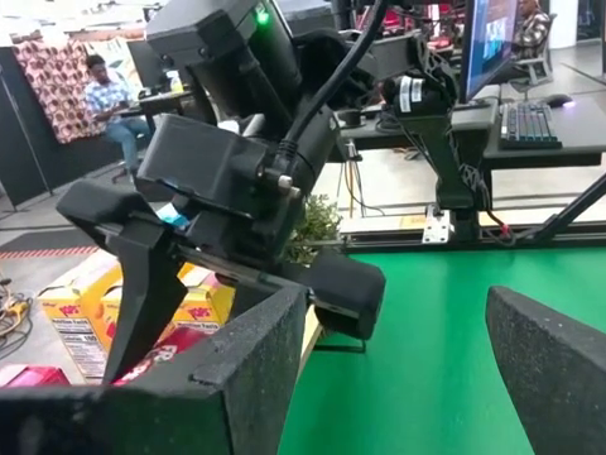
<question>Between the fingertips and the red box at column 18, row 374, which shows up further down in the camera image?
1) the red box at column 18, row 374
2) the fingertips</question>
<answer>1)</answer>
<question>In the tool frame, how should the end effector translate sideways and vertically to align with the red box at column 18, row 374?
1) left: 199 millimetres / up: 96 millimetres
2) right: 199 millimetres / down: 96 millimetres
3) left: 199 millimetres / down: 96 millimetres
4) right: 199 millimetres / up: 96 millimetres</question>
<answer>3)</answer>
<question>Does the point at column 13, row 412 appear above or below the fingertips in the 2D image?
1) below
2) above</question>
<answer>1)</answer>
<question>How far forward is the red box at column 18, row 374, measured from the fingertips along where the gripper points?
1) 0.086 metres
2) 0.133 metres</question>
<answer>1)</answer>
